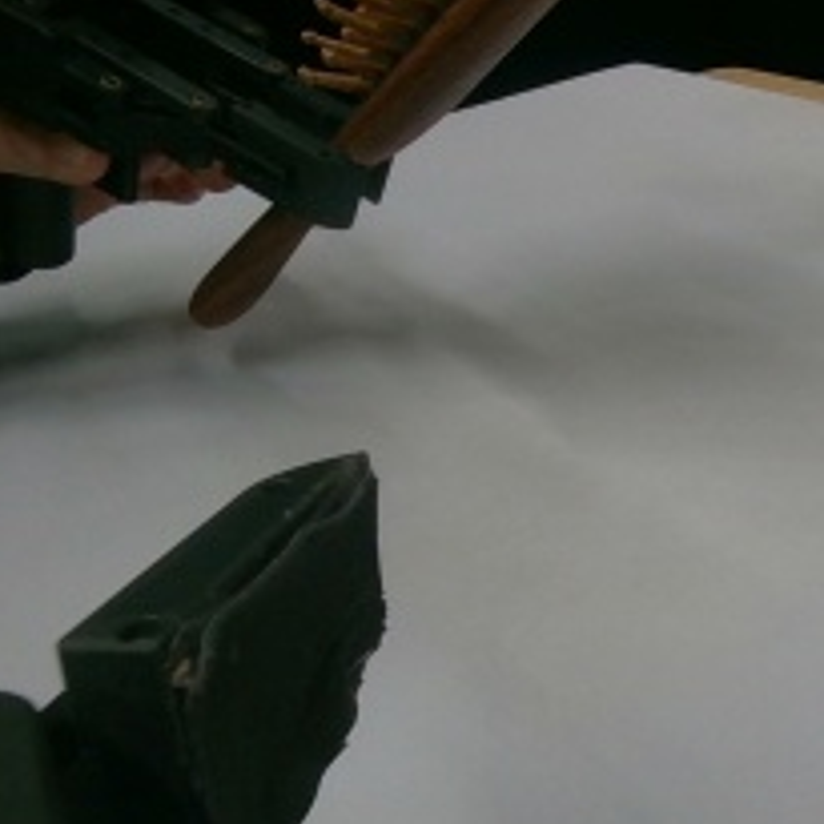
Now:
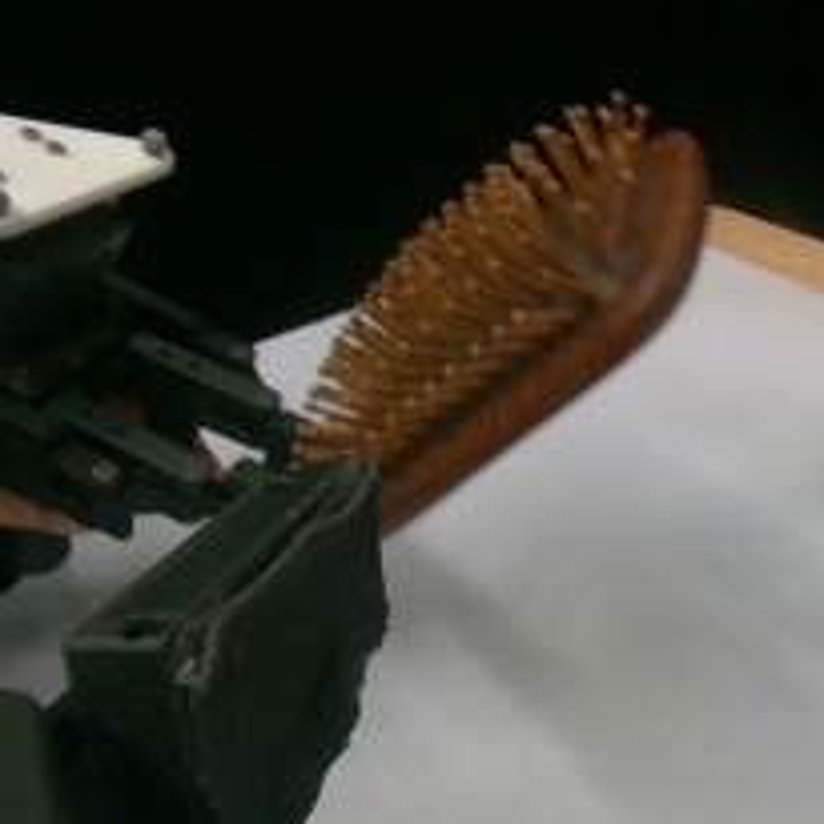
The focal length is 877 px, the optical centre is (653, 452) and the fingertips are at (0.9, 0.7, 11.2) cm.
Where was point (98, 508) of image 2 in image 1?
[104, 123]
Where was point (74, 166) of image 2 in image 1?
out of view
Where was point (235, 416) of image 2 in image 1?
[244, 79]
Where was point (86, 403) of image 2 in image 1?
[95, 30]
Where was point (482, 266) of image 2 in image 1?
out of view
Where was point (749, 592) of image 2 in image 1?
[751, 299]
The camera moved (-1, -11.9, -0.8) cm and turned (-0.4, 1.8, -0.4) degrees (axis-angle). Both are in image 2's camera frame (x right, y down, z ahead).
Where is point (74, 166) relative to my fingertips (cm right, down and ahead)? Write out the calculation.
In image 1: out of view, so can't triangulate
Estimated depth ≈ 22.2 cm
Right of the camera ≈ -14.8 cm
Down from the camera ≈ -7.3 cm
From the fingertips = (right, down, depth) - fingertips = (-14.8, -7.3, 22.2) - (0.9, 0.7, 11.2) = (-15.7, -8.0, 11.0) cm
Between the fingers? no
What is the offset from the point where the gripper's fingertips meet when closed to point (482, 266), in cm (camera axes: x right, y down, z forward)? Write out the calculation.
In image 1: out of view, so can't triangulate
Estimated depth ≈ 20.3 cm
Right of the camera = (x - centre x) × depth / focal length = (482 - 653) × 20.3 / 877 = -4.0 cm
Down from the camera = (y - centre y) × depth / focal length = (266 - 452) × 20.3 / 877 = -4.3 cm
From the fingertips = (right, down, depth) - fingertips = (-4.0, -4.3, 20.3) - (0.9, 0.7, 11.2) = (-4.9, -5.0, 9.1) cm
Between the fingers? no
